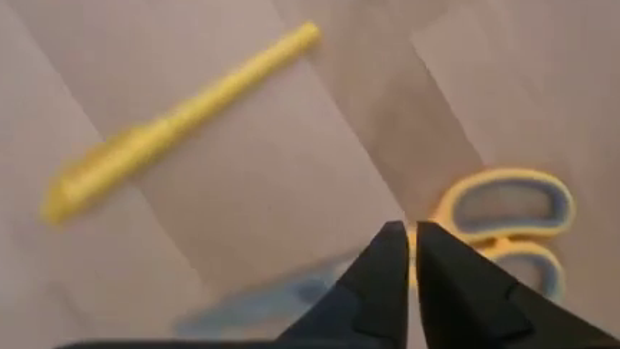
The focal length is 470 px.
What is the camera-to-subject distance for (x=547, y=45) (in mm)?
227

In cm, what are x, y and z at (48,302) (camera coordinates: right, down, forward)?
(-10.5, 5.2, 19.9)

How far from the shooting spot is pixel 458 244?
89 mm

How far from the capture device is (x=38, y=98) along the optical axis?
20.0 cm

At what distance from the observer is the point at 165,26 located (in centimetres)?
20.6

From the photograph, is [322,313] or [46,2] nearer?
[322,313]

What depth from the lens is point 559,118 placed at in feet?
0.75

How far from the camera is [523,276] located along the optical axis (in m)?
0.22

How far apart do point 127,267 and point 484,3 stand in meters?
0.21

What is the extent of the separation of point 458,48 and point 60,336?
0.710ft

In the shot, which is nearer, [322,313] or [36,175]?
[322,313]

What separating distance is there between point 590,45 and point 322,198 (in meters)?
0.16

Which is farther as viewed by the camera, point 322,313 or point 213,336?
point 213,336

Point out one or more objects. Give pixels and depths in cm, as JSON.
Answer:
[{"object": "scissors", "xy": [503, 217], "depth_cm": 22.3}]

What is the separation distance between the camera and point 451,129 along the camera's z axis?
0.724 feet

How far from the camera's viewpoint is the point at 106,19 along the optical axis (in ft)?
0.67

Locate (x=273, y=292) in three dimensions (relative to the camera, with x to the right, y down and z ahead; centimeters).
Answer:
(-1.5, 5.2, 20.9)

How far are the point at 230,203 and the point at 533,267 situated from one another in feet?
0.49
